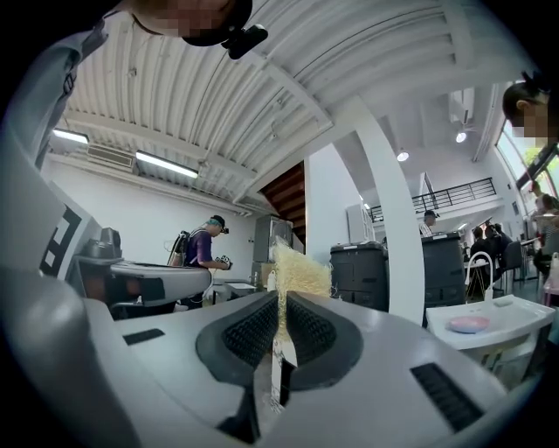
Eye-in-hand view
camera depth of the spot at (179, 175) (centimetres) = 277.4
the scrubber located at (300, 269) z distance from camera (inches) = 4.7
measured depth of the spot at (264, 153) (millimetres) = 2262
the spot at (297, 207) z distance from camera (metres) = 3.154
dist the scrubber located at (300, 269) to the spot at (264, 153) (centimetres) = 258.3
